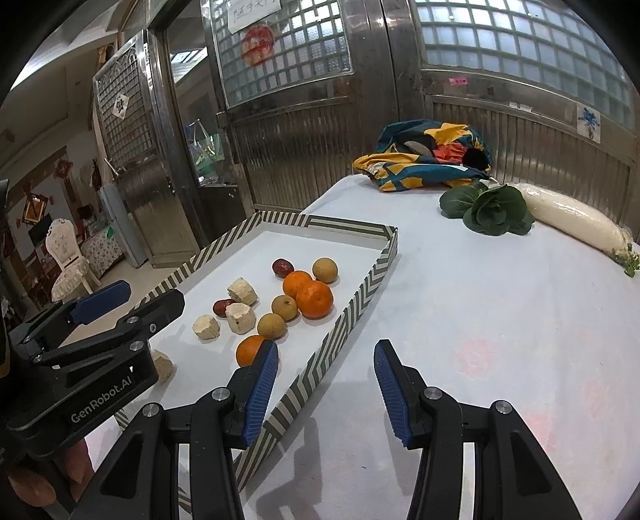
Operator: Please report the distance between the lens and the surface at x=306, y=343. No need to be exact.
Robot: Around 21 centimetres.
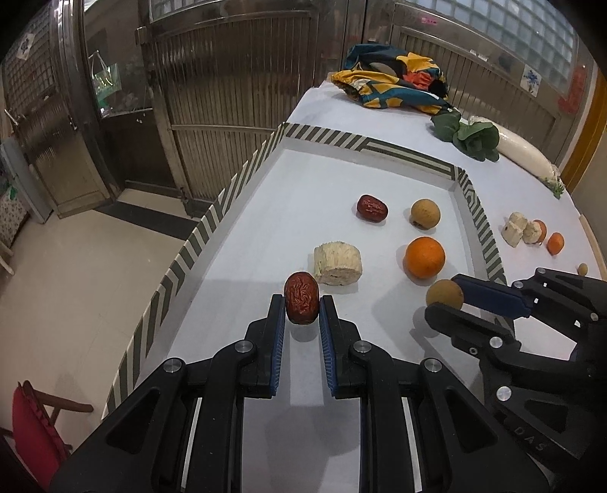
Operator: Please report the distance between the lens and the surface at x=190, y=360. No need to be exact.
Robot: Around 12 centimetres.
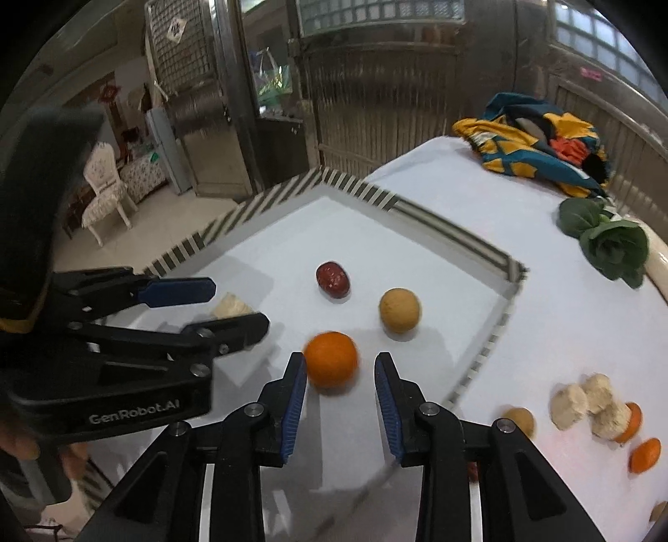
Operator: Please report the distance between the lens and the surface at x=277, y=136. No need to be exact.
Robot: Around 133 centimetres.
